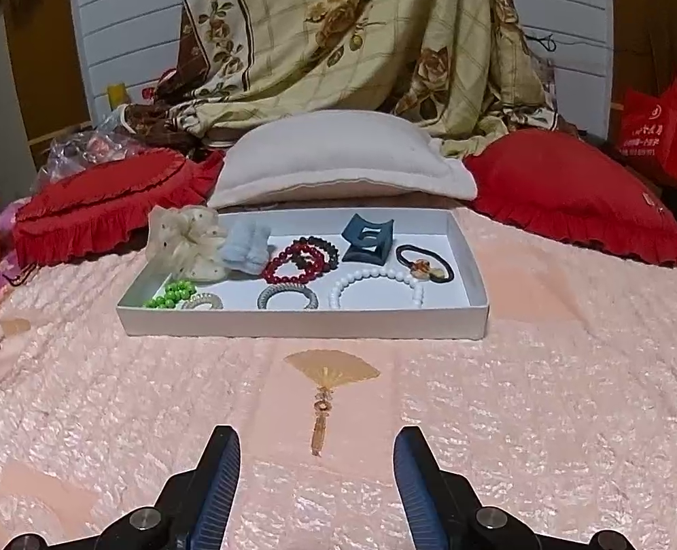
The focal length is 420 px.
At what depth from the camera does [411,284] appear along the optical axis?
41.3cm

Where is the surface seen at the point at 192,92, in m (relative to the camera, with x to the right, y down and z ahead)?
(-0.408, -0.542, 1.081)

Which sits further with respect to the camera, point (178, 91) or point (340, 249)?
point (178, 91)

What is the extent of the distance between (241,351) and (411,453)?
0.262 meters

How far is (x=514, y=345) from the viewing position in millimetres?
332

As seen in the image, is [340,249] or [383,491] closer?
[383,491]

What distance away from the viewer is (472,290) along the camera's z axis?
15.16 inches

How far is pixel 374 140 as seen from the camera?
582 millimetres

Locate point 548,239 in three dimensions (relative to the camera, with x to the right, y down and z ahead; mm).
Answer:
(276, -53, 505)

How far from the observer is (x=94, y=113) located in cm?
123.3

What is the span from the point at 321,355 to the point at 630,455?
253mm

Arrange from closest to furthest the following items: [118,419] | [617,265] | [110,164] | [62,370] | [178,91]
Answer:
[118,419]
[62,370]
[617,265]
[110,164]
[178,91]

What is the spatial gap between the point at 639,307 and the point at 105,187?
0.713 metres

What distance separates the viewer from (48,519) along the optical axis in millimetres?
192

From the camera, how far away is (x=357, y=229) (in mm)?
468

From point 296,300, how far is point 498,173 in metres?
0.385

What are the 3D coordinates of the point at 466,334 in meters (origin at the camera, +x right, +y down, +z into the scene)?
(0.109, 0.048, 0.341)

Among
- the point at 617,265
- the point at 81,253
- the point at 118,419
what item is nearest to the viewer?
the point at 118,419

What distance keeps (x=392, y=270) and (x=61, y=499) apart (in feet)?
1.185

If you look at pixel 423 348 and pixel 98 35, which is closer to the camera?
pixel 423 348

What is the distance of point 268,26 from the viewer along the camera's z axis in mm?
1010

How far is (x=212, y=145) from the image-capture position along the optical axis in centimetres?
100.6

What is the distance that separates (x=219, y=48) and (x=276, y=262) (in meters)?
0.919
